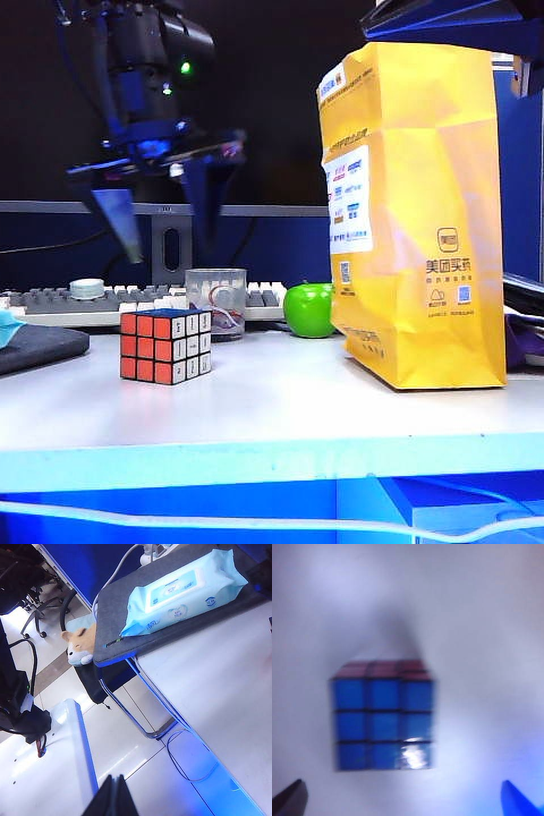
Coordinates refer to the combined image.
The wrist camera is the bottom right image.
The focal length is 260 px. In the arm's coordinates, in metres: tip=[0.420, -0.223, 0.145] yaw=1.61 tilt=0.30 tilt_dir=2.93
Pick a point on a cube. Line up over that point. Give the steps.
Cube: pixel (383, 717)
Where the gripper would land: (404, 724)
Error right in the picture ≈ -0.012 m
Error up in the picture ≈ 0.004 m
Picture right, in the arm's axes = (cos(yaw), sin(yaw)) = (cos(1.61), sin(1.61)) = (-0.039, 0.999)
Picture up, in the arm's axes = (-sin(yaw), cos(yaw)) = (-0.999, -0.039)
Move = error right × picture right + error up × picture up = -0.012 × (-0.039, 0.999) + 0.004 × (-0.999, -0.039) = (-0.004, -0.012) m
Goal = tip + move = (0.420, -0.223) + (-0.004, -0.012) = (0.416, -0.235) m
Length of the move = √((-0.004)² + (-0.012)²) = 0.013 m
Lined up already (within 0.02 m)? 0.013 < 0.02, so yes
